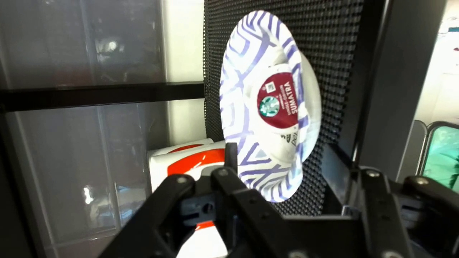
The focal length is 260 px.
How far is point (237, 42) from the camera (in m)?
0.234
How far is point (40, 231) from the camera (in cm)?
43.6
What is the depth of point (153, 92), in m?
0.419
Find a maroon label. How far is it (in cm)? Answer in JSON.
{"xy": [279, 115], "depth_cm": 18.2}
